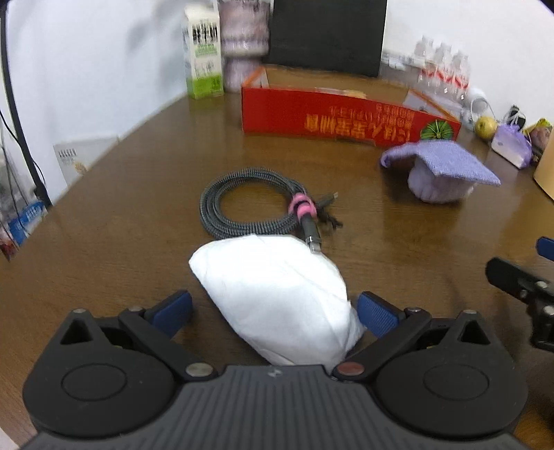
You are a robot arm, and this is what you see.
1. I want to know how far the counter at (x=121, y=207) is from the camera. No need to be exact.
approx. 23 cm
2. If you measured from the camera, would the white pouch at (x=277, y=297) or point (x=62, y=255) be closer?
the white pouch at (x=277, y=297)
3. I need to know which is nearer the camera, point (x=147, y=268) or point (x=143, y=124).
point (x=147, y=268)
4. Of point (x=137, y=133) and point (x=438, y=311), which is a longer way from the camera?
point (x=137, y=133)
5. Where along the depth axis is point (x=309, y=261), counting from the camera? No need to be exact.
approx. 16 cm
